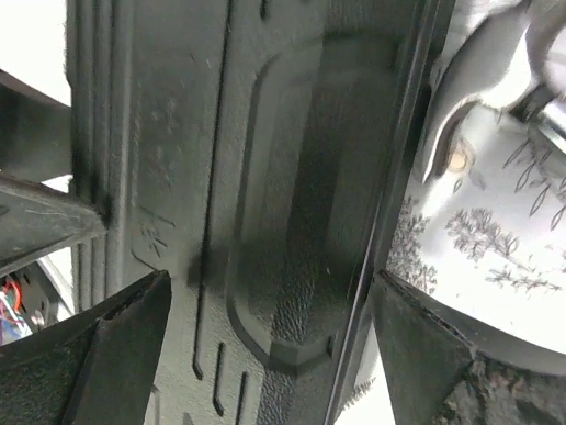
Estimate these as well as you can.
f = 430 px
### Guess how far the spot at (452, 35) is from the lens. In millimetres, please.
147 mm.

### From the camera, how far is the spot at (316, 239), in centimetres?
12.0 cm.

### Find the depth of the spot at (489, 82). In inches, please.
5.1 in.

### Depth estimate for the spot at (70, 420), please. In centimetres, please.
7.5 cm.

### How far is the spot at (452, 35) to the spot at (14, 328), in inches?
19.7 in.

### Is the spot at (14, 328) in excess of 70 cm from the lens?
No.

